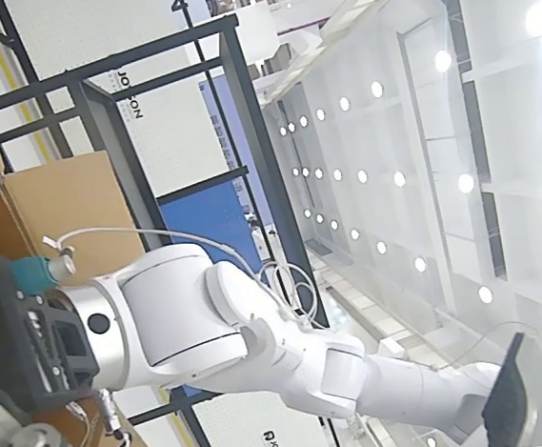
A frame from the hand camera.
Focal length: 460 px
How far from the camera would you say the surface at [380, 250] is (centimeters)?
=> About 776.9 cm.
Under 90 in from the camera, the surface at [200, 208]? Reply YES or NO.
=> NO.
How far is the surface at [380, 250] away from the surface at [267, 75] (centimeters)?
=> About 346.3 cm.
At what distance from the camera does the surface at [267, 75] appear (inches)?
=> About 322.2 in.
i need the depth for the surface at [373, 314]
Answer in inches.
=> About 297.4 in.
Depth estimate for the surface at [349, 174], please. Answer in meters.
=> About 8.015 m.
